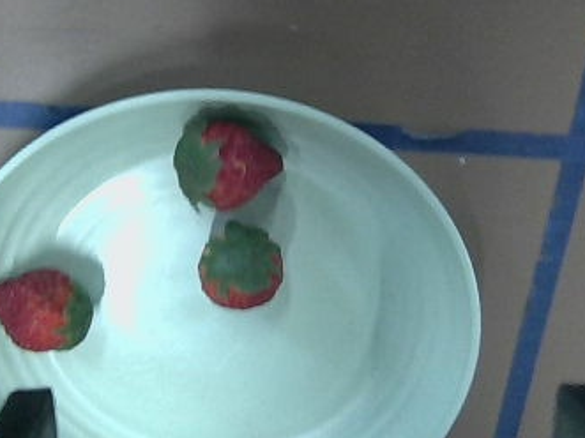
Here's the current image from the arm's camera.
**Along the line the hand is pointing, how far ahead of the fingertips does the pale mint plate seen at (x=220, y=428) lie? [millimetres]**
That'd be 167 mm.

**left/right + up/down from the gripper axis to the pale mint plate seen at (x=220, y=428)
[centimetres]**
The gripper should go 2.5 cm left and 8.8 cm down.

